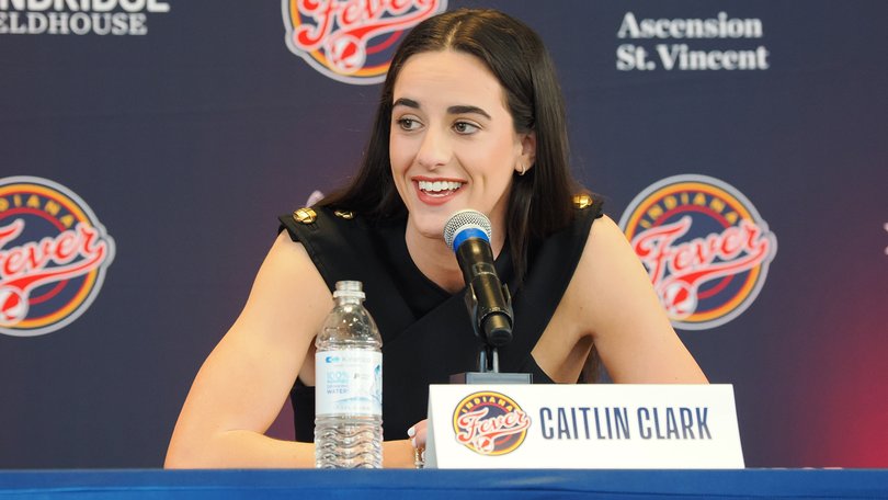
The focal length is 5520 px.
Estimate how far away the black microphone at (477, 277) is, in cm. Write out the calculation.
Edges: (462, 210), (497, 348)
Real size parallel to the image plane ~ 13.0 cm
Size in pixels = sqrt((497 - 462)**2 + (348 - 210)**2) = 142 px
Distance from the camera = focal length * real size / size in pixels = 5520 * 13.0 / 142 = 505.4 cm
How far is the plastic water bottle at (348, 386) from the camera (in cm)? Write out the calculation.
Edges: (348, 280), (348, 469)
Real size parallel to the image plane ~ 17.4 cm
Size in pixels = 469 - 280 = 189 px
Distance from the camera = focal length * real size / size in pixels = 5520 * 17.4 / 189 = 508.2 cm
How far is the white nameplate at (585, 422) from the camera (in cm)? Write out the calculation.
Edges: (428, 426), (738, 426)
Real size parallel to the image plane ~ 27.5 cm
Size in pixels = 738 - 428 = 310 px
Distance from the camera = focal length * real size / size in pixels = 5520 * 27.5 / 310 = 489.7 cm
